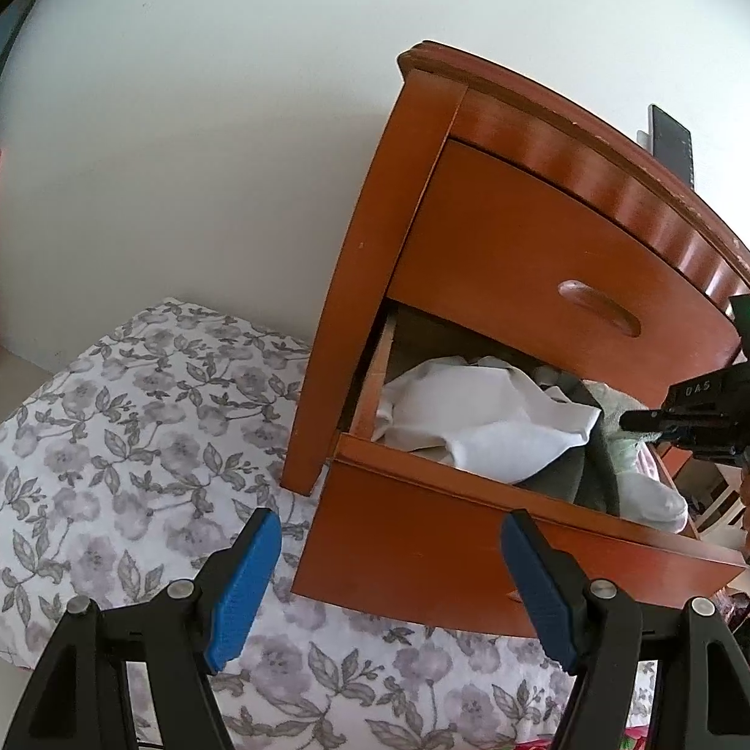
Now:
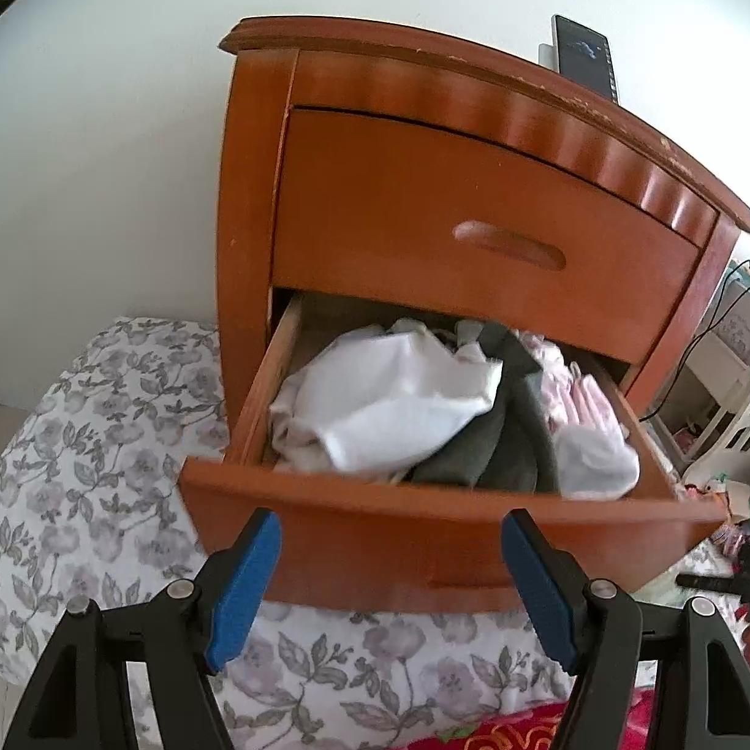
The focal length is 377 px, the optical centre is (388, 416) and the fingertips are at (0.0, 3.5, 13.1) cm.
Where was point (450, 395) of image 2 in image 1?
[556, 427]
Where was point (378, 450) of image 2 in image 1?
[494, 463]
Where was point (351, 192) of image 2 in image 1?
[482, 230]
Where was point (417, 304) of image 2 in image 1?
[511, 344]
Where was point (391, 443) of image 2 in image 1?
[507, 459]
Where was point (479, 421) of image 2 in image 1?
[566, 455]
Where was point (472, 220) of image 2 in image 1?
[576, 280]
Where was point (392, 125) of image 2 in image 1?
[531, 180]
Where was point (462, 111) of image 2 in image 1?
[589, 183]
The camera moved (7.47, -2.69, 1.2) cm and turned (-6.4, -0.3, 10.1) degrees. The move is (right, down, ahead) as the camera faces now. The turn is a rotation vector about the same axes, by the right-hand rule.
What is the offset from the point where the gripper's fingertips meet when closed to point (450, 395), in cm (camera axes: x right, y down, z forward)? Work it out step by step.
In image 1: (556, 427)
Lens distortion: too large to triangulate
Depth ≈ 22.2 cm
Right of the camera = (x − centre x) × depth / focal length = (450 − 388) × 22.2 / 377 = 3.7 cm
Down from the camera = (y − centre y) × depth / focal length = (395 − 416) × 22.2 / 377 = -1.2 cm
Offset = (right, down, depth) − fingertips = (3.7, -1.2, 22.2) − (0.0, 3.5, 13.1) = (3.7, -4.7, 9.1) cm
Between the fingers? no
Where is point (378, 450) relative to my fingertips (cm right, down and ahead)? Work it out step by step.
In image 1: (494, 463)
Lens distortion: small
Corrected for the turn = (494, 463) rotated by (6.4, 0.3, -10.1) degrees = (498, 402)
Disparity in x = 498 − 378 = 120 px
Pixels from centre = 498 − 388 = 110 px
Depth = (focal length × move right − pixels from centre × move ahead) / disparity = (377 × 7.47 − 110 × 1.2) / 120 = (2816.19 − 132) / 120 = 2684.19 / 120 = 22.4 cm
Right of the camera = (x − centre x) × depth / focal length = (378 − 388) × 22.4 / 377 = -0.6 cm
Down from the camera = (y − centre y) × depth / focal length = (450 − 416) × 22.4 / 377 = 2.0 cm
Offset = (right, down, depth) − fingertips = (-0.6, 2.0, 22.4) − (0.0, 3.5, 13.1) = (-0.6, -1.5, 9.3) cm
Between the fingers? no
